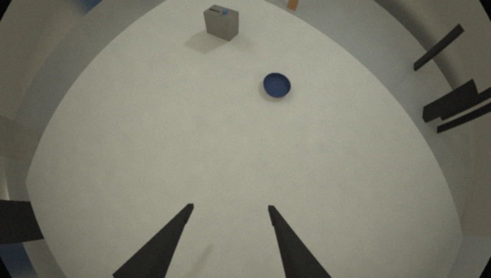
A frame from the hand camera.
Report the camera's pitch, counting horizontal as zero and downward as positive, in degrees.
76

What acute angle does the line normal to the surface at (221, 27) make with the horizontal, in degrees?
0

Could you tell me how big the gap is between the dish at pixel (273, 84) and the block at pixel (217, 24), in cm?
12

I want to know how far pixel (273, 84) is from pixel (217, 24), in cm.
17

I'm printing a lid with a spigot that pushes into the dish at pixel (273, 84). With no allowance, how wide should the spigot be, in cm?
5

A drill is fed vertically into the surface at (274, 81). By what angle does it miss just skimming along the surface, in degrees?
90

